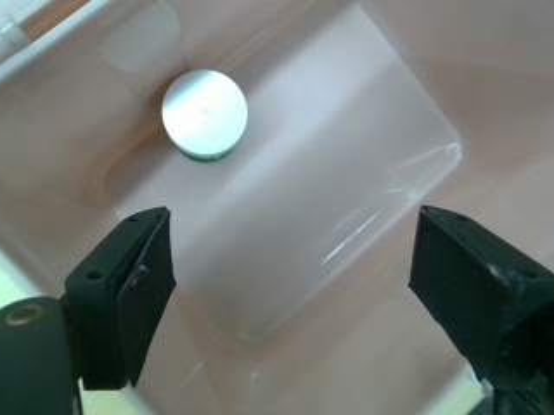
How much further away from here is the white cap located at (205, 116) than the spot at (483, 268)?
9.9cm.
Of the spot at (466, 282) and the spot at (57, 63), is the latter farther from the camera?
Yes.
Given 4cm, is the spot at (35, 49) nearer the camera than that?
No.
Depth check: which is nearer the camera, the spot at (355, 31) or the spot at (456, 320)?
The spot at (456, 320).
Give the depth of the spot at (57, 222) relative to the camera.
14.3cm.
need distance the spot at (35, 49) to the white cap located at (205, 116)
8.4cm.
